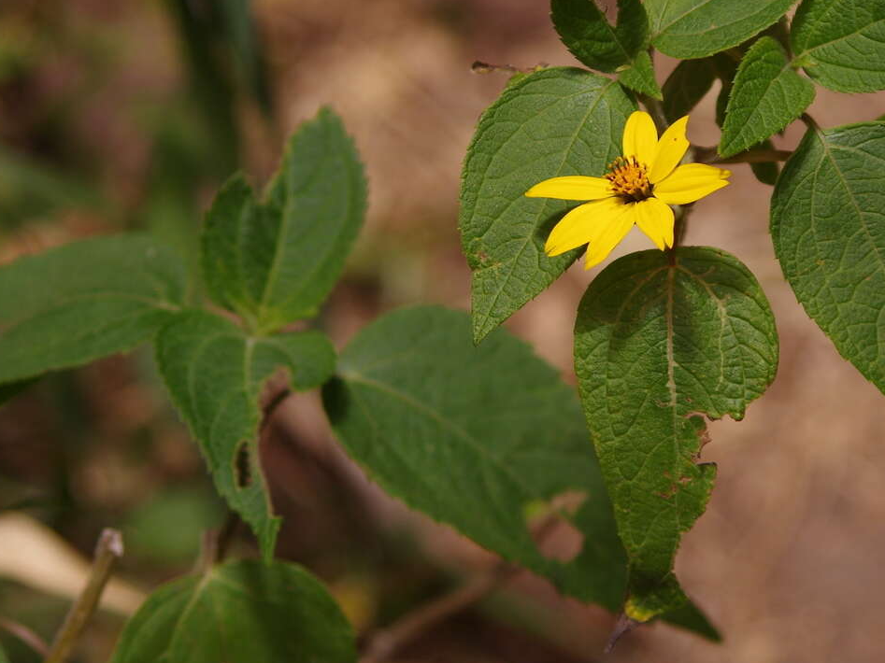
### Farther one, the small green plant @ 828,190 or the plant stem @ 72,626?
the plant stem

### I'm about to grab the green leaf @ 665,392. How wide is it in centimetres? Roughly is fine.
2 cm

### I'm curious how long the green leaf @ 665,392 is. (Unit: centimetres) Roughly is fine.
4 cm

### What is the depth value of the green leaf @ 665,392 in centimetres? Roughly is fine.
19 cm

